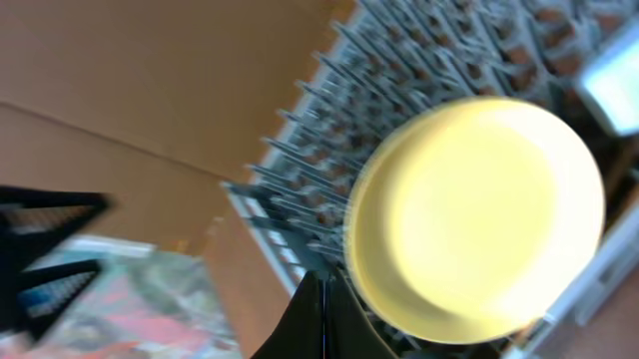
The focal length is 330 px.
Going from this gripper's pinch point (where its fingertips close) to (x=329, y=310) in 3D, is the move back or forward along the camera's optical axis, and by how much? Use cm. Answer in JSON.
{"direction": "back", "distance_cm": 2.6}

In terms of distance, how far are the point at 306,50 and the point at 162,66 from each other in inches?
11.05

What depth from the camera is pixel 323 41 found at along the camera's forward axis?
0.684 metres

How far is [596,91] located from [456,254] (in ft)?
0.537

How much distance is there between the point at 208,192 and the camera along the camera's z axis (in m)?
0.718

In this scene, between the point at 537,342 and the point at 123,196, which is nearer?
the point at 537,342

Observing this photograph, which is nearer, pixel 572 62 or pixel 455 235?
pixel 455 235

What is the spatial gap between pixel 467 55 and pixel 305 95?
0.292 metres

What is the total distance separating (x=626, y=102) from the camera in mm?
227

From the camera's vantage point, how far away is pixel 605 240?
0.231m

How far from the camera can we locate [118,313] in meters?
0.754

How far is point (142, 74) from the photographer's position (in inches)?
21.48

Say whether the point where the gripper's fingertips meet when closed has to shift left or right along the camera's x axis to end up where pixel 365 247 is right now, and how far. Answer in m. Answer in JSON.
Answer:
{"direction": "right", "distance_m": 0.039}

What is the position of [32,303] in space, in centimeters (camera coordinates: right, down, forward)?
(-23.4, 10.4, 26.5)

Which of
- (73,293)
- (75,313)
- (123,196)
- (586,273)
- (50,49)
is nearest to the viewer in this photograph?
(586,273)

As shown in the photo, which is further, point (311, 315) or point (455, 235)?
point (455, 235)

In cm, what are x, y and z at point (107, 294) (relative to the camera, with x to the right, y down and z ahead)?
(-46.6, 26.0, 71.5)

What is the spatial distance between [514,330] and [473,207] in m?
0.096

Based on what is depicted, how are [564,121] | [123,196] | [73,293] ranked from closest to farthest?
1. [73,293]
2. [564,121]
3. [123,196]

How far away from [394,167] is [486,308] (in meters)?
0.134

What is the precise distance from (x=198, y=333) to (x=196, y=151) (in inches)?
22.54

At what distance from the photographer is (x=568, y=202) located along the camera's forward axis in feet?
0.762

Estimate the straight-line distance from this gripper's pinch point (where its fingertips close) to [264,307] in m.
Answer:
0.514

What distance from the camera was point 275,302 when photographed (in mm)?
548

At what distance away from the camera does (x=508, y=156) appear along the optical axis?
0.788 feet

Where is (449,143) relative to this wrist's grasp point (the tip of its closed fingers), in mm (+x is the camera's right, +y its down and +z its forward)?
(100, -61, 148)

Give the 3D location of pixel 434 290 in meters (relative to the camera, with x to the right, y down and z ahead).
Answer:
(0.096, 0.092, 0.262)
